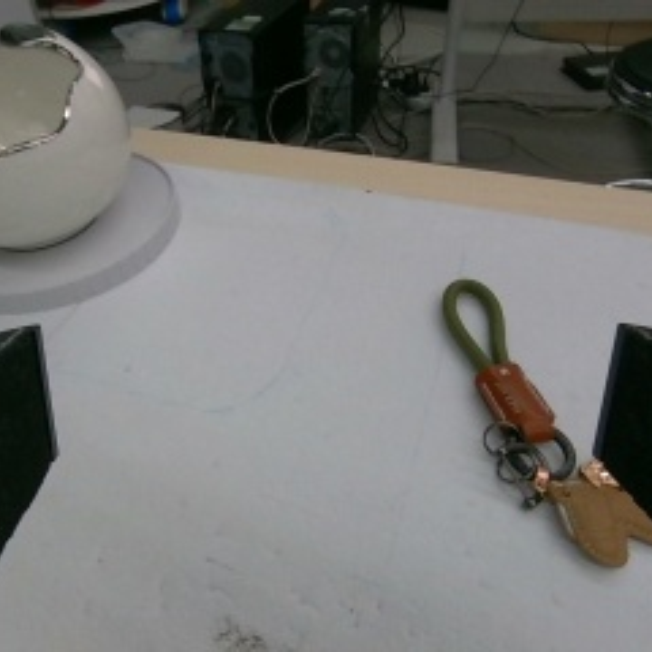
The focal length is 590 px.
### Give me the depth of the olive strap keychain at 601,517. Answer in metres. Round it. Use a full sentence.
Measured from the camera, the olive strap keychain at 601,517 is 0.22 metres away.

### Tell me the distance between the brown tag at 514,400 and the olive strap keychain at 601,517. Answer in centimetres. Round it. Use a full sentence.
The 3D distance between the brown tag at 514,400 and the olive strap keychain at 601,517 comes to 6 centimetres.

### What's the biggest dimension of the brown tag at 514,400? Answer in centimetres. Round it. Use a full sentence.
Judging from the image, the brown tag at 514,400 is about 4 centimetres long.

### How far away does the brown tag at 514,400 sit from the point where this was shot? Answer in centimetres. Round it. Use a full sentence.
The brown tag at 514,400 is at a depth of 25 centimetres.

